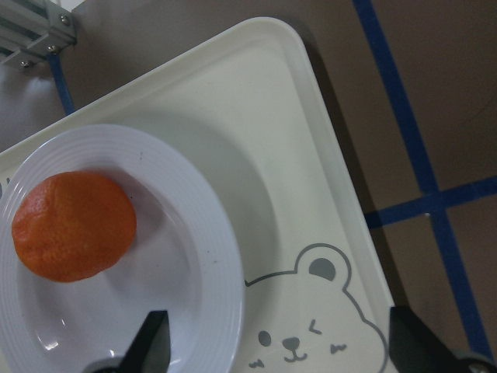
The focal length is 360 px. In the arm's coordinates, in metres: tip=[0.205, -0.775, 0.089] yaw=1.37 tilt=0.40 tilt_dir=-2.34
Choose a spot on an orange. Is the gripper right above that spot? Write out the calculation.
Orange: at (74, 223)
Where the gripper would land: (310, 286)
Error right in the picture ≈ -0.126 m
Error up in the picture ≈ 0.044 m
Picture right, in the arm's axes = (cos(yaw), sin(yaw)) = (cos(1.37), sin(1.37)) = (0.199, 0.980)
Picture up, in the arm's axes = (-sin(yaw), cos(yaw)) = (-0.980, 0.199)
Move = error right × picture right + error up × picture up = -0.126 × (0.199, 0.980) + 0.044 × (-0.980, 0.199) = (-0.068, -0.115) m
Goal = tip + move = (0.205, -0.775) + (-0.068, -0.115) = (0.137, -0.890) m
Distance to move = √((-0.068)² + (-0.115)²) = 0.134 m
Lined up (within 0.02 m)? 0.134 ≥ 0.02, so no
